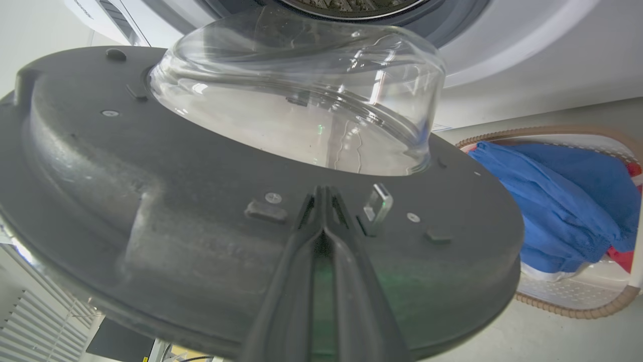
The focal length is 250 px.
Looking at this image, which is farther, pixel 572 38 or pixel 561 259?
pixel 561 259

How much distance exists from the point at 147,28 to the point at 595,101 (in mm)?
714

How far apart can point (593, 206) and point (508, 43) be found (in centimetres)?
23.7

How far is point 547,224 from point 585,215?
0.178 ft

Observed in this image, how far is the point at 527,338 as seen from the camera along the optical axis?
432mm

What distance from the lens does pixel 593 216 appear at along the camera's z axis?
30.1 cm

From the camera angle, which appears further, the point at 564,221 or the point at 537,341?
the point at 537,341

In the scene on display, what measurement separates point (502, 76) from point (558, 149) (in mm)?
140

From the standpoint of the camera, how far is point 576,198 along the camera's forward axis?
0.31m

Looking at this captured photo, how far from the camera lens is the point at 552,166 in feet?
1.16

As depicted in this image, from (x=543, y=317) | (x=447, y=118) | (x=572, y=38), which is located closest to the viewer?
(x=572, y=38)

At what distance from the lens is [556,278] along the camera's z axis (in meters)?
0.38

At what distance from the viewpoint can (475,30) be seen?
28.8cm

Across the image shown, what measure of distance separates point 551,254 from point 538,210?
0.239ft

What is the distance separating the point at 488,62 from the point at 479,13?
88 millimetres

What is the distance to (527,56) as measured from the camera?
289 mm

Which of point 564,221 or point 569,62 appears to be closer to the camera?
point 569,62

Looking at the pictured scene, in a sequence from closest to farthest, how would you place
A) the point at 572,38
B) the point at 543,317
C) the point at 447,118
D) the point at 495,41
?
the point at 572,38 → the point at 495,41 → the point at 543,317 → the point at 447,118

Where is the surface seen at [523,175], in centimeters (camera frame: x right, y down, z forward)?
(30.9, -0.3, 36.6)

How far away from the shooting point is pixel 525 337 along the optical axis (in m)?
0.43

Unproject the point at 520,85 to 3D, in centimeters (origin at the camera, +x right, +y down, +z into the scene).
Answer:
(30.2, -13.8, 36.1)

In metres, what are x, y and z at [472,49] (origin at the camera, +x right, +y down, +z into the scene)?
(0.203, -0.169, 0.321)

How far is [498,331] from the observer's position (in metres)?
0.48
